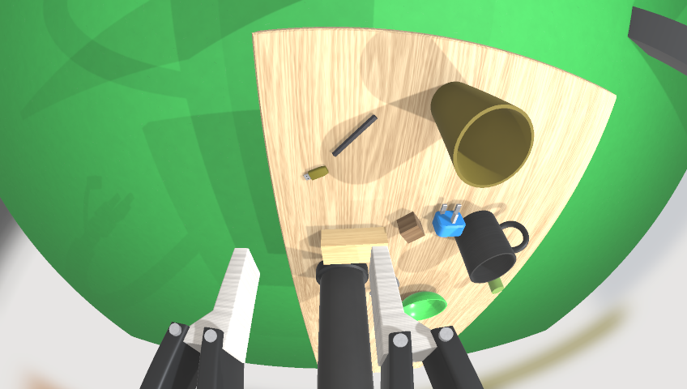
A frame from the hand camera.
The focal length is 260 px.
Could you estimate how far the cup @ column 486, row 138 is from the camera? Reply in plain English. As far as I can tell, the cup @ column 486, row 138 is 0.231 m from the camera.
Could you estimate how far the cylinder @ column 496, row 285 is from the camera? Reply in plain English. As far as I can tell, the cylinder @ column 496, row 285 is 0.418 m from the camera.
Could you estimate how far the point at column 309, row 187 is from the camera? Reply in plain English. As far as I can tell, the point at column 309, row 187 is 0.320 m from the camera.
